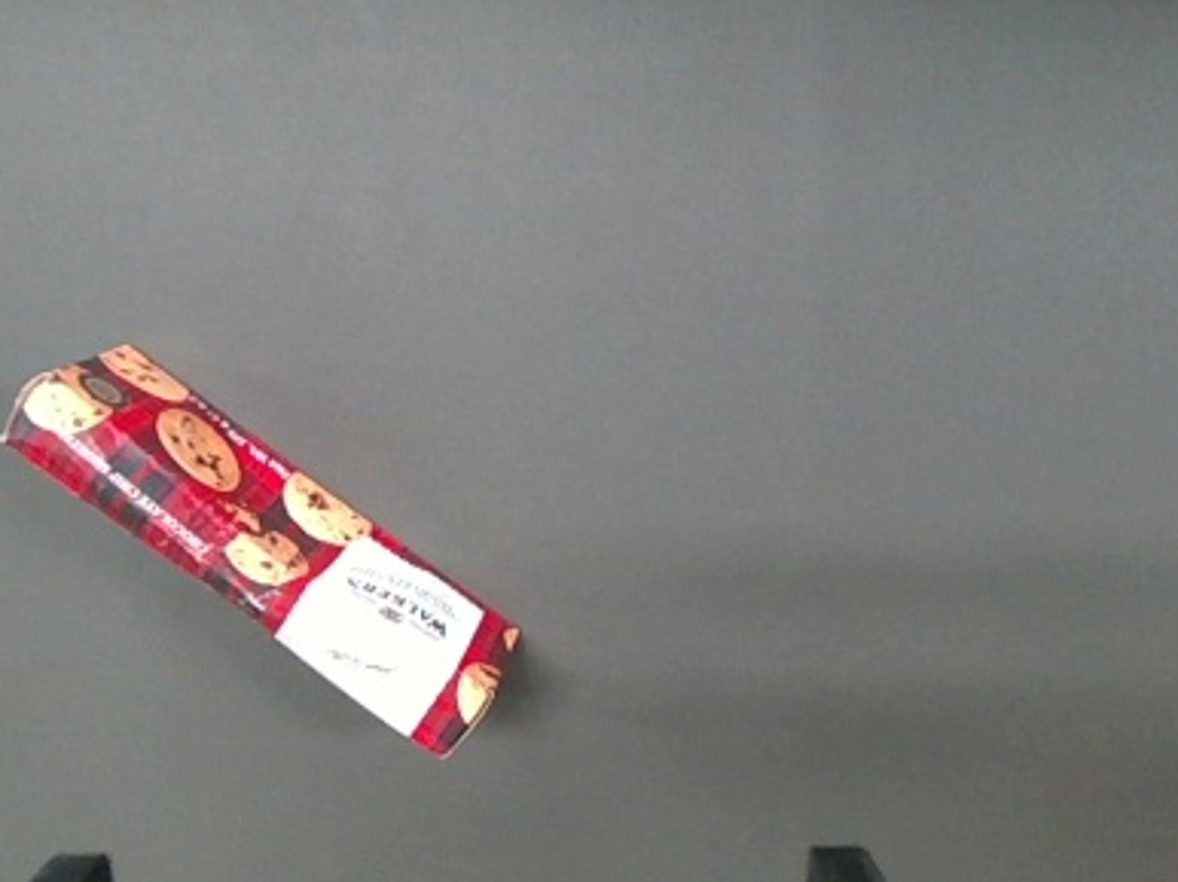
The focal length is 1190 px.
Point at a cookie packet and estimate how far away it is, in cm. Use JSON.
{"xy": [114, 428], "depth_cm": 49.2}
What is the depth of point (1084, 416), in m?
0.55
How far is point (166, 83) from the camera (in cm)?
52.9
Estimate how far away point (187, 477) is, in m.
0.50
